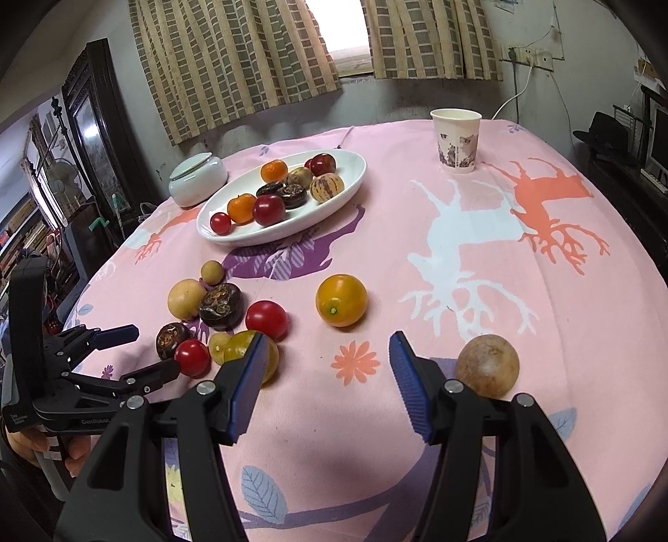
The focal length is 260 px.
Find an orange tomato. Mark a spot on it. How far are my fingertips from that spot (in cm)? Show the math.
Where the fingertips would meet: at (332, 343), depth ≈ 12.9 cm
Orange tomato: at (341, 299), depth ≈ 17.1 cm
Ahead = object depth - fingertip depth = 17.1 - 12.9 = 4.2 cm
Right of the fingertips ≈ 0.6 cm
Down from the fingertips ≈ -1.8 cm
Distance = sqrt(ahead^2 + right^2 + down^2) = sqrt(4.2^2 + 0.6^2 + (-1.8)^2) = 4.6 cm
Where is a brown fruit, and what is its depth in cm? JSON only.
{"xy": [487, 365], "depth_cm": 11.3}
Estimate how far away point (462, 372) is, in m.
0.124
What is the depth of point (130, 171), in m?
1.119
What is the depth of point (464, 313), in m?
0.168
